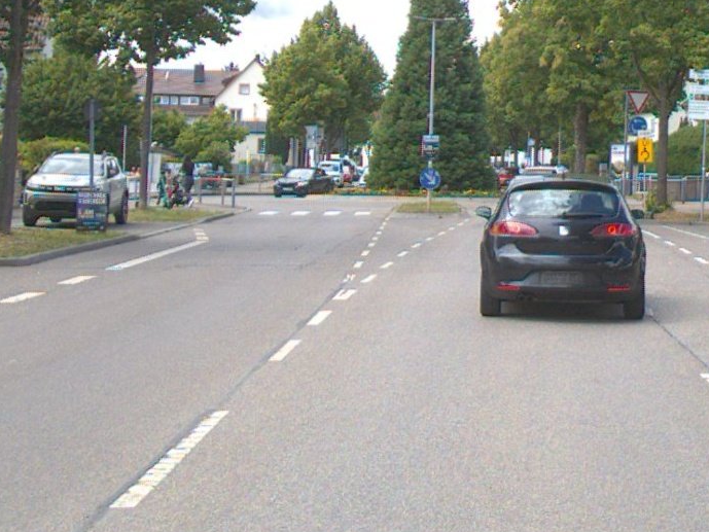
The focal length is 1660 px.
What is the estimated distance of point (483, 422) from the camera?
33.4ft

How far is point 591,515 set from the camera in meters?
7.37

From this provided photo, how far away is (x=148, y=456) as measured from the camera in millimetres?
9055

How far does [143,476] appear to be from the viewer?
8.59m

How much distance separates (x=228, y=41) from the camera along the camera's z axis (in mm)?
47193

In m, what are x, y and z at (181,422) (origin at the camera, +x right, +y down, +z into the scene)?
(-1.03, 0.89, 10.20)

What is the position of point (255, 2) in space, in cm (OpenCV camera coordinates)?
(-280, -715, 4741)

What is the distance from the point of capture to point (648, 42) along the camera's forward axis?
4454 centimetres

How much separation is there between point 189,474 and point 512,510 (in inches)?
72.6

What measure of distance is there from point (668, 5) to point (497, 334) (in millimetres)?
33421

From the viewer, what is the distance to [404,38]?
73.0 m

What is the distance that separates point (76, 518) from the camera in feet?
24.7

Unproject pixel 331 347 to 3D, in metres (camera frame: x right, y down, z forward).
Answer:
(-0.18, 0.66, 14.40)

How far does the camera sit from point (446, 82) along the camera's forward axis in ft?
236
